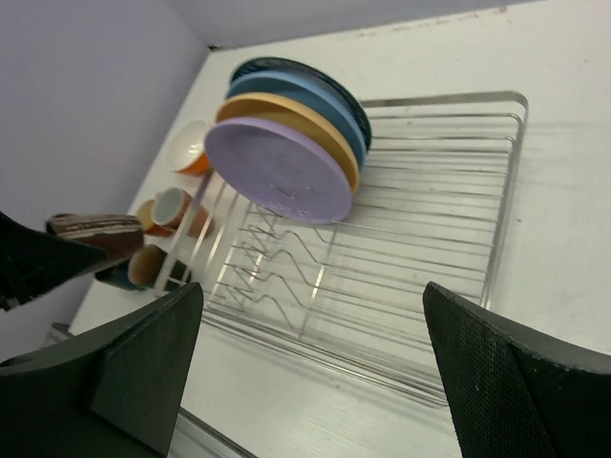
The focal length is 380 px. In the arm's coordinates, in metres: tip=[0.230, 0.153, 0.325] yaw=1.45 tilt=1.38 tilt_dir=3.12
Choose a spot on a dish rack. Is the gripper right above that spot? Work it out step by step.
Dish rack: pixel (327, 296)
Where the gripper would land: (455, 371)
Offset right in the image ≈ -0.144 m
Offset up in the image ≈ 0.104 m
Image right, in the arm's axes = (cos(yaw), sin(yaw)) = (cos(1.45), sin(1.45)) = (0.121, 0.993)
Image up, in the arm's axes = (-sin(yaw), cos(yaw)) = (-0.993, 0.121)
Move = offset right · image right + offset up · image up = -0.144 · (0.121, 0.993) + 0.104 · (-0.993, 0.121) = (-0.121, -0.130) m
New position = tip + move = (0.230, 0.153) + (-0.121, -0.130) = (0.109, 0.023) m
Length of the move = √((-0.121)² + (-0.130)²) = 0.178 m
Lined up (within 0.02 m)? 0.178 ≥ 0.02, so no
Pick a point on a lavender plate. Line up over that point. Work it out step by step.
Lavender plate: pixel (268, 161)
Where the gripper would land: (455, 371)
Offset right in the image ≈ -0.163 m
Offset up in the image ≈ 0.249 m
Image right, in the arm's axes = (cos(yaw), sin(yaw)) = (cos(1.45), sin(1.45)) = (0.121, 0.993)
Image up, in the arm's axes = (-sin(yaw), cos(yaw)) = (-0.993, 0.121)
Move = offset right · image right + offset up · image up = -0.163 · (0.121, 0.993) + 0.249 · (-0.993, 0.121) = (-0.267, -0.132) m
New position = tip + move = (0.230, 0.153) + (-0.267, -0.132) = (-0.037, 0.021) m
Length of the move = √((-0.267)² + (-0.132)²) = 0.298 m
Lined up before moving (within 0.02 m)? 0.298 ≥ 0.02, so no
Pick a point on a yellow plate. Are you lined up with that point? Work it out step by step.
Yellow plate: pixel (263, 105)
Where the gripper would land: (455, 371)
Offset right in the image ≈ -0.118 m
Offset up in the image ≈ 0.255 m
Image right, in the arm's axes = (cos(yaw), sin(yaw)) = (cos(1.45), sin(1.45)) = (0.121, 0.993)
Image up, in the arm's axes = (-sin(yaw), cos(yaw)) = (-0.993, 0.121)
Move = offset right · image right + offset up · image up = -0.118 · (0.121, 0.993) + 0.255 · (-0.993, 0.121) = (-0.267, -0.086) m
New position = tip + move = (0.230, 0.153) + (-0.267, -0.086) = (-0.037, 0.067) m
Length of the move = √((-0.267)² + (-0.086)²) = 0.281 m
Lined up (within 0.02 m)? 0.281 ≥ 0.02, so no
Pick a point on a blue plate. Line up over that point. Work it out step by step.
Blue plate: pixel (287, 85)
Where the gripper would land: (455, 371)
Offset right in the image ≈ -0.090 m
Offset up in the image ≈ 0.273 m
Image right, in the arm's axes = (cos(yaw), sin(yaw)) = (cos(1.45), sin(1.45)) = (0.121, 0.993)
Image up, in the arm's axes = (-sin(yaw), cos(yaw)) = (-0.993, 0.121)
Move = offset right · image right + offset up · image up = -0.090 · (0.121, 0.993) + 0.273 · (-0.993, 0.121) = (-0.282, -0.056) m
New position = tip + move = (0.230, 0.153) + (-0.282, -0.056) = (-0.052, 0.097) m
Length of the move = √((-0.282)² + (-0.056)²) = 0.288 m
Lined up before moving (within 0.02 m)? 0.288 ≥ 0.02, so no
